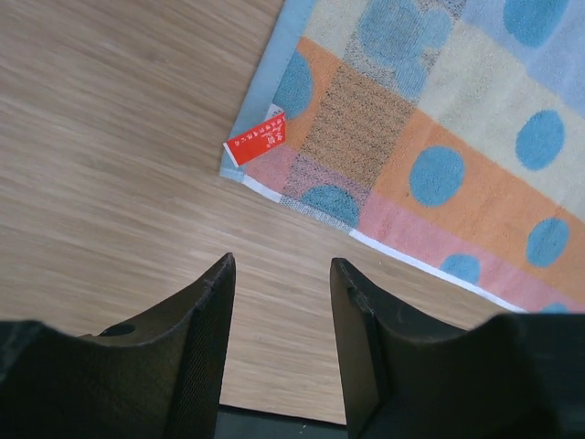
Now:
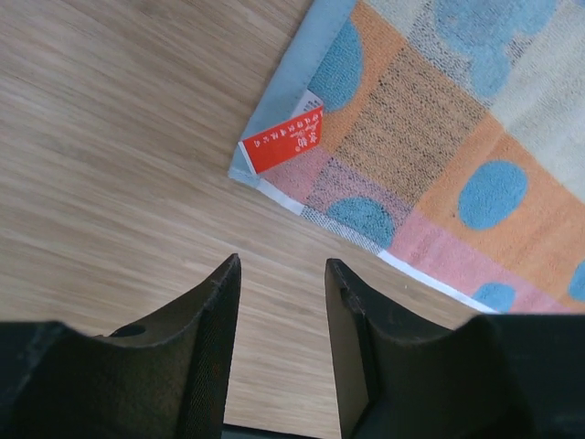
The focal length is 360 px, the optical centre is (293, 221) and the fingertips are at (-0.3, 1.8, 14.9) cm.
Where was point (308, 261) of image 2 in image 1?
[292, 244]
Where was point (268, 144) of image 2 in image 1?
[245, 143]
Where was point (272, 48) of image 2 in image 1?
[243, 76]
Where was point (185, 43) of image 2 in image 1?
[180, 79]
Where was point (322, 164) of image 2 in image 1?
[291, 160]
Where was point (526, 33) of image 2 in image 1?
[433, 47]
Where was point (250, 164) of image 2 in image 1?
[233, 159]
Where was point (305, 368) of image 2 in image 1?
[303, 346]
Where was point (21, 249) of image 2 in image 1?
[62, 247]
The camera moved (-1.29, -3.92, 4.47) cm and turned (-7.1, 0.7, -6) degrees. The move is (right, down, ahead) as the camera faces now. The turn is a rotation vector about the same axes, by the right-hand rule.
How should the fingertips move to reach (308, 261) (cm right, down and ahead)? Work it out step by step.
Match in image 1: (292, 244)
Lens distortion: small
With the camera's turn undone = (292, 244) rotated by (7.1, -0.7, 6) degrees = (288, 199)
Parallax in y = 199 − 261 = -62 px
Pixels from centre = 199 − 221 = -22 px
Depth = (focal length × move down − pixels from centre × move ahead) ÷ parallax = (360 × (-3.92) − (-22) × 4.47) ÷ (-62) = (-1411.2 − (-98.34)) ÷ (-62) = -1312.86 ÷ (-62) = 21.2 cm
Right of the camera = (x − centre x) × depth ÷ focal length = (308 − 293) × 21.2 ÷ 360 = 0.9 cm
Down from the camera = (y − centre y) × depth ÷ focal length = (261 − 221) × 21.2 ÷ 360 = 2.4 cm
From the fingertips = (right, down, depth) − fingertips = (0.9, 2.4, 21.2) − (-0.3, 1.8, 14.9) = (1.2, 0.6, 6.3) cm
Would closing now pinch that exact spot? no
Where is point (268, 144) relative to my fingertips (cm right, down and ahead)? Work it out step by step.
Match in image 1: (245, 143)
Lens distortion: small
With the camera's turn undone = (245, 143) rotated by (7.1, -0.7, 6) degrees = (250, 90)
Parallax in y = 90 − 144 = -54 px
Pixels from centre = 90 − 221 = -131 px
Depth = (focal length × move down − pixels from centre × move ahead) ÷ parallax = (360 × (-3.92) − (-131) × 4.47) ÷ (-54) = (-1411.2 − (-585.57)) ÷ (-54) = -825.63 ÷ (-54) = 15.3 cm
Right of the camera = (x − centre x) × depth ÷ focal length = (268 − 293) × 15.3 ÷ 360 = -1.1 cm
Down from the camera = (y − centre y) × depth ÷ focal length = (144 − 221) × 15.3 ÷ 360 = -3.3 cm
From the fingertips = (right, down, depth) − fingertips = (-1.1, -3.3, 15.3) − (-0.3, 1.8, 14.9) = (-0.8, -5.1, 0.4) cm
Would closing now pinch that exact spot? no
